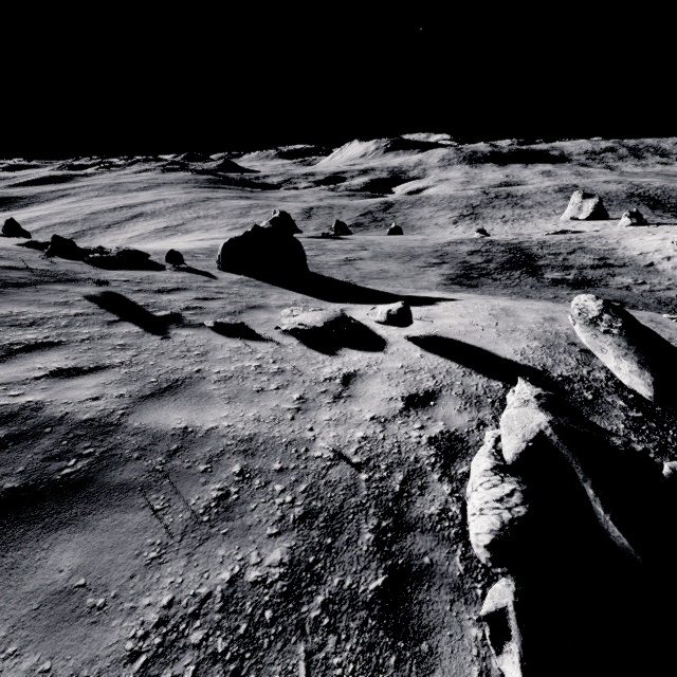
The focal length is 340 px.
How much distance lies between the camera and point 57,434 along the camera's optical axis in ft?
9.95

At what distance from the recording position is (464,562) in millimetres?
2377

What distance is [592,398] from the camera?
439 centimetres

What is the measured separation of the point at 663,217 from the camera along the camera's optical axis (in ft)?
204

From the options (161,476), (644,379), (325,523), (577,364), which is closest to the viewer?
(325,523)

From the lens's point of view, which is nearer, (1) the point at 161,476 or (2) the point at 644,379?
(1) the point at 161,476

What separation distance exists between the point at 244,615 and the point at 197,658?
11.5 inches

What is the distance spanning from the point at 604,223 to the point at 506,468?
62.8 metres

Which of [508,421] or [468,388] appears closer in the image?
[508,421]

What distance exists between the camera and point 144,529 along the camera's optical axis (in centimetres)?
242

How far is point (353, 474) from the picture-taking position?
3035mm

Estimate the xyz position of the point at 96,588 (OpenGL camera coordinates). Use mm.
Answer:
(-1474, -1526, -2064)

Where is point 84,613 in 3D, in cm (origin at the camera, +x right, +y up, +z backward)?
(-147, -158, -195)

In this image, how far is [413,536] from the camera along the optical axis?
2.53 meters

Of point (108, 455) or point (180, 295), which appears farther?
point (180, 295)

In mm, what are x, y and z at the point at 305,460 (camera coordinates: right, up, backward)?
(-311, -1139, -3154)

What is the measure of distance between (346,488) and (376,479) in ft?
0.92

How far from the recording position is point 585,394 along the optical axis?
4.49 metres

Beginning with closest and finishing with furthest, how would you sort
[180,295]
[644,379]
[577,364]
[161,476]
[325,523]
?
[325,523] < [161,476] < [644,379] < [577,364] < [180,295]

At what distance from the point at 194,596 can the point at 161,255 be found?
15.0m

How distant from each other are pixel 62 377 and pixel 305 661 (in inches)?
150

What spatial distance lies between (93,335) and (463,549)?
550cm

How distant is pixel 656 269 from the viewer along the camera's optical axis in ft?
68.4
